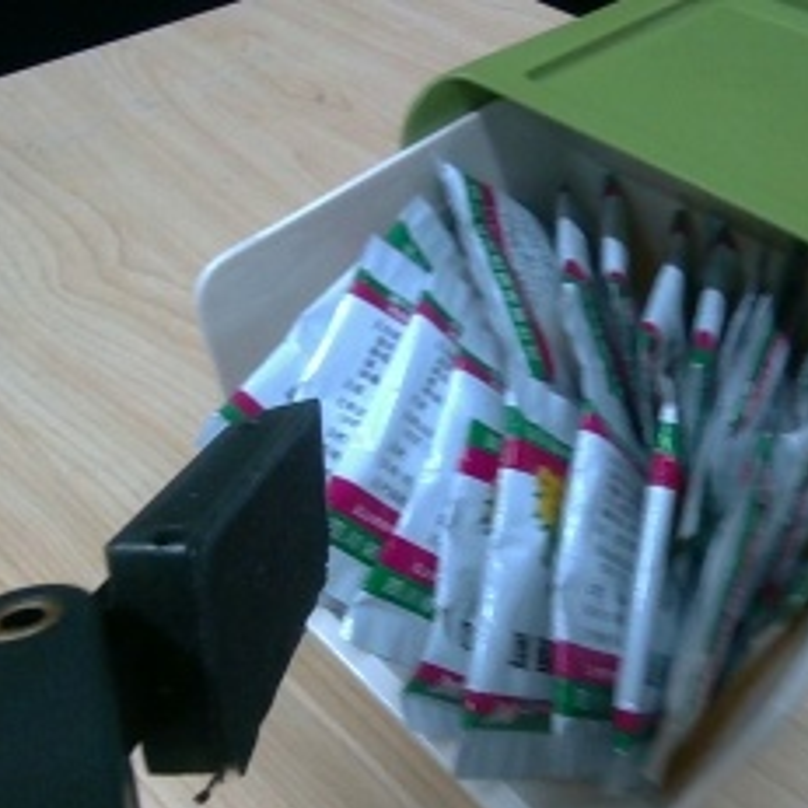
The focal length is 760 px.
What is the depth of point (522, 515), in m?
0.156
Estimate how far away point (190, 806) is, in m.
0.190
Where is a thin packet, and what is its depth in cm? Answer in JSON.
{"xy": [508, 750], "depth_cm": 14.8}
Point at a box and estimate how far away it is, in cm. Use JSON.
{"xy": [788, 113], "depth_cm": 18.7}
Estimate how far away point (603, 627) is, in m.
0.151
